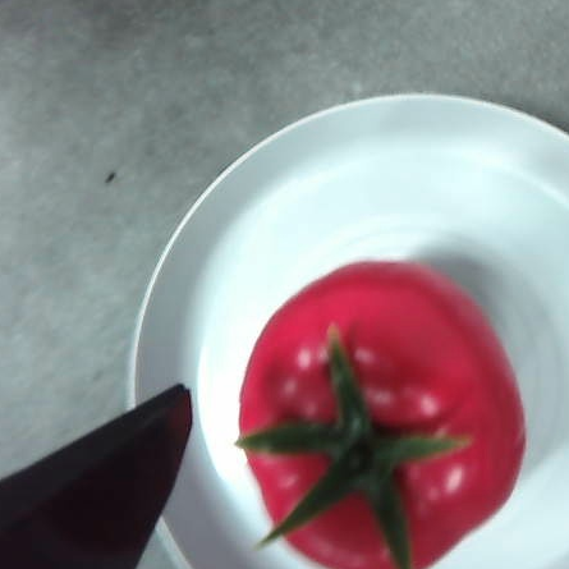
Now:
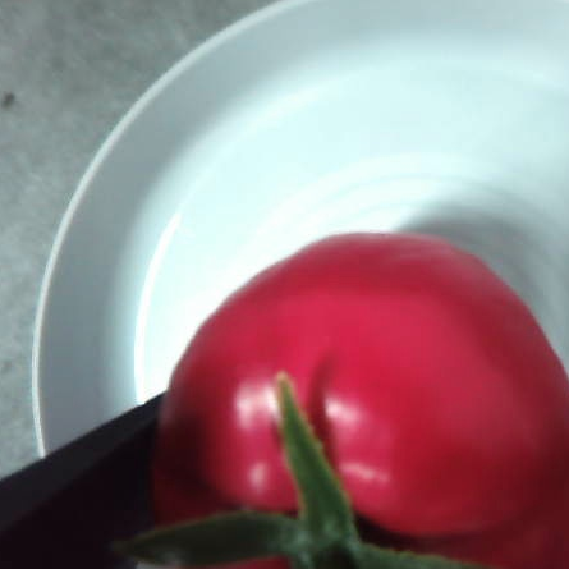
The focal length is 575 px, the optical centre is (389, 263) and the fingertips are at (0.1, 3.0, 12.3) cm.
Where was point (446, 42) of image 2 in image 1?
[427, 139]
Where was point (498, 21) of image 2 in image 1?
[460, 125]
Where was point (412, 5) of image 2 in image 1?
[404, 115]
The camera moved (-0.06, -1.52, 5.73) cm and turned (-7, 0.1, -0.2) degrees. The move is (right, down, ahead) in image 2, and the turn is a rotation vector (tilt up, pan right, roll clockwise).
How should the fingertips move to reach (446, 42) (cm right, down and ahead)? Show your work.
Same point in image 1: (427, 139)
Lens distortion: small
With the camera's turn undone = (427, 139) rotated by (7, -0.1, 0.2) degrees = (428, 63)
Parallax in y = 63 - 42 = 21 px
Pixels from centre = 63 - 263 = -200 px
Depth = (focal length × move down - pixels from centre × move ahead) / parallax = (575 × (-1.52) - (-200) × 5.73) / 21 = (-874 - (-1146)) / 21 = 272 / 21 = 13.0 cm
Right of the camera = (x - centre x) × depth / focal length = (446 - 389) × 13.0 / 575 = 1.3 cm
Down from the camera = (y - centre y) × depth / focal length = (42 - 263) × 13.0 / 575 = -5.0 cm
Offset = (right, down, depth) - fingertips = (1.3, -5.0, 13.0) - (0.1, 3.0, 12.3) = (1.2, -8.0, 0.7) cm
Between the fingers? no
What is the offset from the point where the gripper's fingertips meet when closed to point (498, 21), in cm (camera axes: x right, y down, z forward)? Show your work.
Same point in image 1: (460, 125)
Lens distortion: small
With the camera's turn undone = (460, 125) rotated by (7, -0.1, 0.2) degrees = (462, 48)
Parallax in x = 462 - 498 = -36 px
Pixels from centre = 462 - 389 = 73 px
Depth = (focal length × move right - pixels from centre × move ahead) / parallax = (575 × (-0.06) - 73 × 5.73) / (-36) = (-34.5 - 418.29) / (-36) = -452.79 / (-36) = 12.6 cm
Right of the camera = (x - centre x) × depth / focal length = (498 - 389) × 12.6 / 575 = 2.4 cm
Down from the camera = (y - centre y) × depth / focal length = (21 - 263) × 12.6 / 575 = -5.3 cm
Offset = (right, down, depth) - fingertips = (2.4, -5.3, 12.6) - (0.1, 3.0, 12.3) = (2.3, -8.3, 0.3) cm
Between the fingers? no
